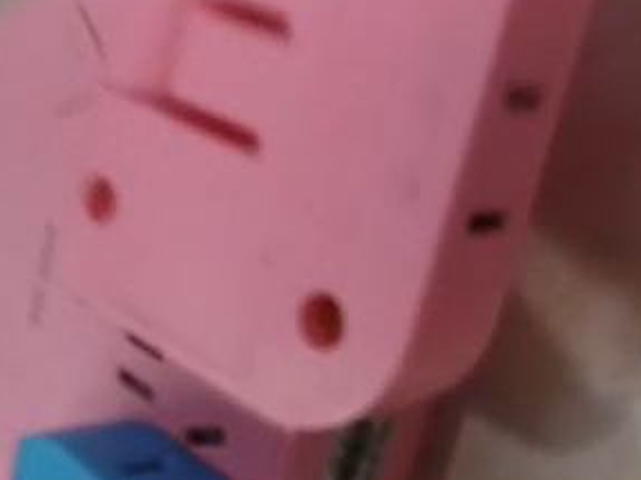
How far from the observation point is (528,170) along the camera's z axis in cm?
11.0

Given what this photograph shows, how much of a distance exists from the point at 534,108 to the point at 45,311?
0.288 feet

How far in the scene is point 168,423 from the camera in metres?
0.151

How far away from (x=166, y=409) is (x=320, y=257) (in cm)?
4.8

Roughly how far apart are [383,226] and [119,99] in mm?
41

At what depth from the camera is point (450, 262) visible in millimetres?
105

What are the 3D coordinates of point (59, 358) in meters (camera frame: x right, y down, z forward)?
(-0.038, 0.017, 0.165)

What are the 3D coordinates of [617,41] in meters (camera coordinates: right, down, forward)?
(0.037, -0.025, 0.137)

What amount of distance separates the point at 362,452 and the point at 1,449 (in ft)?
0.204

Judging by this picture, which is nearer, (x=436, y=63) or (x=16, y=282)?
(x=436, y=63)

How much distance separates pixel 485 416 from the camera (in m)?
0.152

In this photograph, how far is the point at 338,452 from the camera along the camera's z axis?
14.5cm

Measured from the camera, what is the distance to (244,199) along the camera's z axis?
11.9 centimetres

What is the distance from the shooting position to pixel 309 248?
113 millimetres

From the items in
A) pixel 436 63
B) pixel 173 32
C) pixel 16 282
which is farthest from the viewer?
pixel 16 282

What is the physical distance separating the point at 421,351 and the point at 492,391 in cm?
4.7

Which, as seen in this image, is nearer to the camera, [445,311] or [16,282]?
[445,311]

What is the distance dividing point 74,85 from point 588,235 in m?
0.075

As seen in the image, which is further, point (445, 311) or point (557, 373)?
point (557, 373)

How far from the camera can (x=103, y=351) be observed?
158 mm

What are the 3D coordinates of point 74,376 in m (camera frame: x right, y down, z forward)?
(-0.035, 0.020, 0.163)

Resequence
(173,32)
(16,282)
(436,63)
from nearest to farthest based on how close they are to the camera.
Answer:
(436,63)
(173,32)
(16,282)

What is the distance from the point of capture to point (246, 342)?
11.9cm
